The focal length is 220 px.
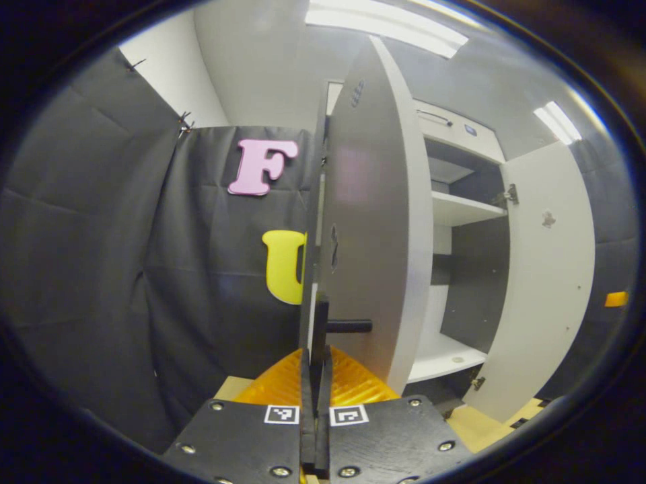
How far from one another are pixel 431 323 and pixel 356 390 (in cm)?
26.8

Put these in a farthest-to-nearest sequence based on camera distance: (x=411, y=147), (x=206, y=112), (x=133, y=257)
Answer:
(x=206, y=112) > (x=133, y=257) > (x=411, y=147)

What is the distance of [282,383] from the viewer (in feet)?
0.276

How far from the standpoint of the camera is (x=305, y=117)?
930 millimetres

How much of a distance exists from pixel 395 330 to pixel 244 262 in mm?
287

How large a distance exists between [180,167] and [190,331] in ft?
1.126

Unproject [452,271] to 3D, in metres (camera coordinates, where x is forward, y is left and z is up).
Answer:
(0.288, -0.202, -0.050)

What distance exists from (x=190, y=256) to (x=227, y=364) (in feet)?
0.727

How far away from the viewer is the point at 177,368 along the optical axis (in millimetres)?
257

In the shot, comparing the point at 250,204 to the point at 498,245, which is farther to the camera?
the point at 250,204

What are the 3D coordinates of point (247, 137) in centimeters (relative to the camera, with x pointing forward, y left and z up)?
(36.5, 14.7, 23.9)

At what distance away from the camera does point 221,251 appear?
0.319m

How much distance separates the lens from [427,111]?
0.176 metres

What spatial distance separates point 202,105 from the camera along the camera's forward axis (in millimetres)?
610

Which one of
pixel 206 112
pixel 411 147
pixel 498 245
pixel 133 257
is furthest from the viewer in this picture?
pixel 206 112

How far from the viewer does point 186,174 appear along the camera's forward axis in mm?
324

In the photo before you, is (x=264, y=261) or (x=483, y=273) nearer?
(x=483, y=273)

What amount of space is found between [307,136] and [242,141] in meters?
0.130

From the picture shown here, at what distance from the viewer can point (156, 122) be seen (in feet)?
0.869

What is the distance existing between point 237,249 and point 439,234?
31.7cm

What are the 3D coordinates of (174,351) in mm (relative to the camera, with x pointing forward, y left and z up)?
(262, 258, -219)

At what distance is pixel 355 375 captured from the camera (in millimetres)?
91
